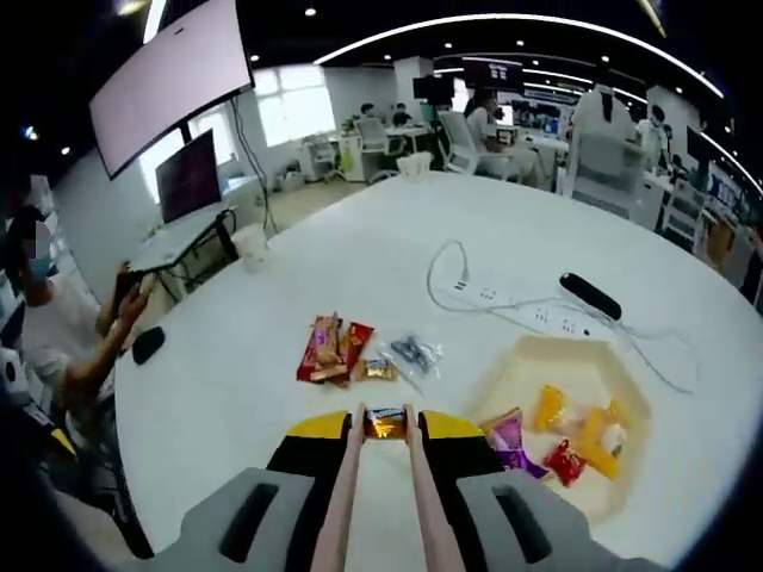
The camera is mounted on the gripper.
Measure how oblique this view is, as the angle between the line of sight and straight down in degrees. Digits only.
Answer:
52
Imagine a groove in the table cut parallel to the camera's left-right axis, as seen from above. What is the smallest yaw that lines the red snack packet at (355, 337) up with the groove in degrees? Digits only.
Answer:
69
